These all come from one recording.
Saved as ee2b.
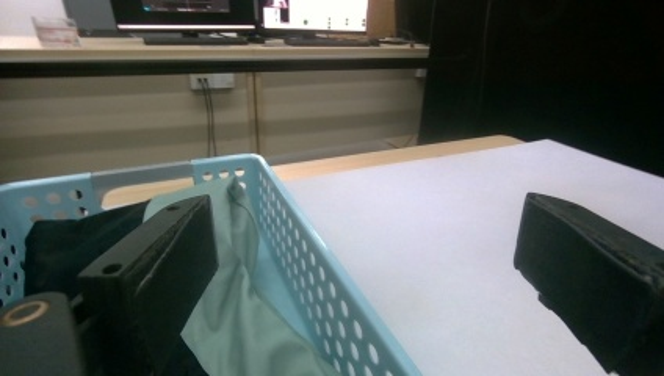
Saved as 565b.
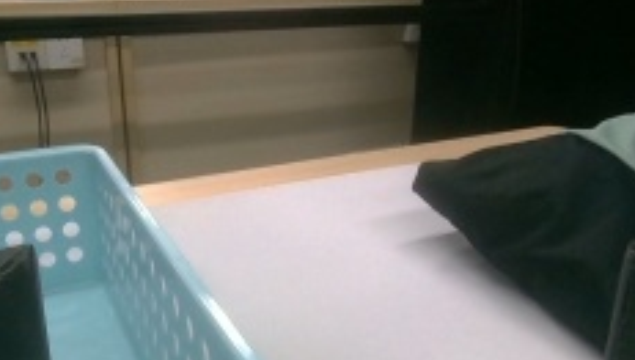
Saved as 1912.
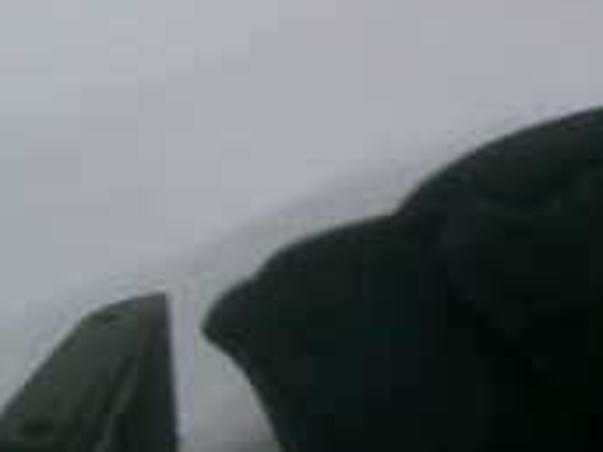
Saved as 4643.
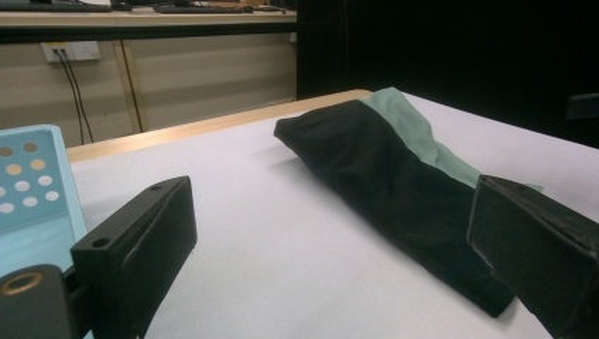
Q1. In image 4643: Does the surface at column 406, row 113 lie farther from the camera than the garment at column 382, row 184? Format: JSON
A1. {"estimate": true}

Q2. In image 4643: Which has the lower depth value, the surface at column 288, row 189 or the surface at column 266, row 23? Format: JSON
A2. {"estimate": "surface at column 288, row 189"}

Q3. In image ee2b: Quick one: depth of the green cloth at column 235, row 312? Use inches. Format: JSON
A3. {"estimate_in": 8.1}

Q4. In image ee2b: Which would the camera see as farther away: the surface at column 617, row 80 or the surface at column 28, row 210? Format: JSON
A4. {"estimate": "surface at column 617, row 80"}

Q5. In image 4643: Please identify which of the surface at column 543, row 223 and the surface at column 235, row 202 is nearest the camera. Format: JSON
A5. {"estimate": "surface at column 543, row 223"}

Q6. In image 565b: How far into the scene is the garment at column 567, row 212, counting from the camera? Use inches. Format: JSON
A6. {"estimate_in": 13.5}

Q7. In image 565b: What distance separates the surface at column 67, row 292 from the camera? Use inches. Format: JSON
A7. {"estimate_in": 12.8}

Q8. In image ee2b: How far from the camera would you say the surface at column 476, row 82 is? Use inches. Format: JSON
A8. {"estimate_in": 58.1}

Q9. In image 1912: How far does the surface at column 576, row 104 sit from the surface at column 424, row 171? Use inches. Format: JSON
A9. {"estimate_in": 2.2}

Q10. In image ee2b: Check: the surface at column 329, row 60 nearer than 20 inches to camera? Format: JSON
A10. {"estimate": false}

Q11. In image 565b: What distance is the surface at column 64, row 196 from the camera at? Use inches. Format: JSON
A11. {"estimate_in": 12.5}

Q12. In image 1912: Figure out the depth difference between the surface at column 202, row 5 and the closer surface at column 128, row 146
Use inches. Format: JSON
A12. {"estimate_in": 1.4}

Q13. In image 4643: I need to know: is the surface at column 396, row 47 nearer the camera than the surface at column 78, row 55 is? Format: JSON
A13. {"estimate": false}

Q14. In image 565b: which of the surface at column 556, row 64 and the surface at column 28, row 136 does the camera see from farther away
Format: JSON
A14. {"estimate": "surface at column 556, row 64"}

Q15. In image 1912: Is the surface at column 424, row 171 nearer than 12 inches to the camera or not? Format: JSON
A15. {"estimate": true}

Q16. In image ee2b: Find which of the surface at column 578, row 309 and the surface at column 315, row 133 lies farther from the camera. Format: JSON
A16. {"estimate": "surface at column 315, row 133"}

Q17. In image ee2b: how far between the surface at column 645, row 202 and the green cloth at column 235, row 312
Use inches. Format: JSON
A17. {"estimate_in": 22.0}

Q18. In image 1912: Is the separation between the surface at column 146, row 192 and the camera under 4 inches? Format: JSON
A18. {"estimate": false}

